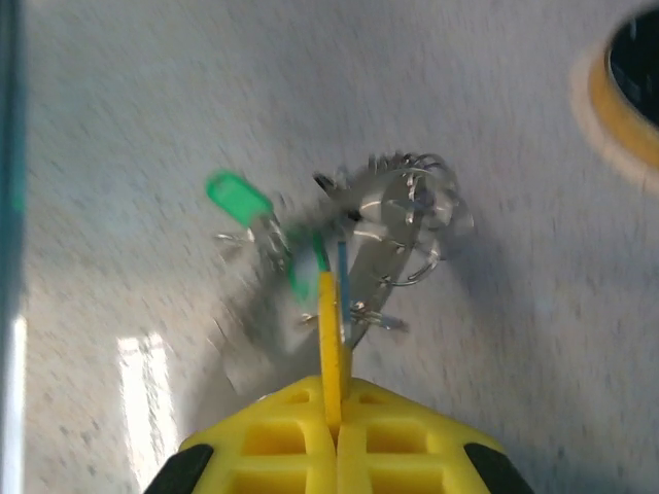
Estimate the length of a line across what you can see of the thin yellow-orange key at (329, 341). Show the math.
Physical size ≈ 2.8 cm
Edges: (326, 272), (335, 434)
Size in the image = √((335 - 326)² + (434 - 272)²) = 162 px
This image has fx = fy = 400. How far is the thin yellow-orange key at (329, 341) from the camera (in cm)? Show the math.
Distance from the camera = focal length · physical size / size in the image = 400 · 2.8 / 162 = 6.9 cm
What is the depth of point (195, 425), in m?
0.202
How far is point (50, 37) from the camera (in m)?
0.331
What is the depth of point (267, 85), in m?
0.297
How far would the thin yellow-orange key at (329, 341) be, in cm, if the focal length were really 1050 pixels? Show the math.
Distance from the camera = focal length · physical size / size in the image = 1050 · 2.8 / 162 = 18.1 cm
